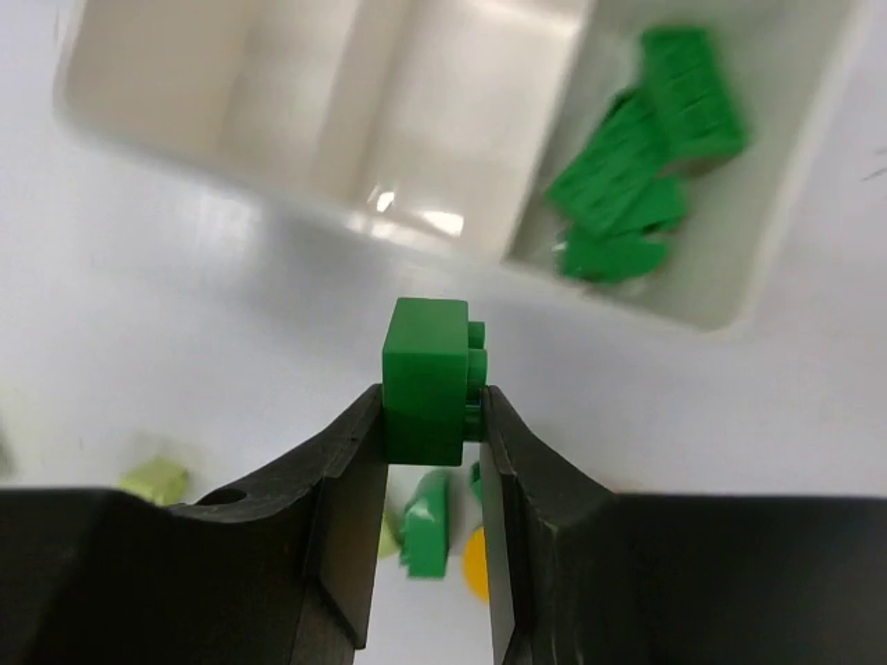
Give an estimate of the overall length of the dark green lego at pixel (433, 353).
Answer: Roughly 4.3 centimetres.
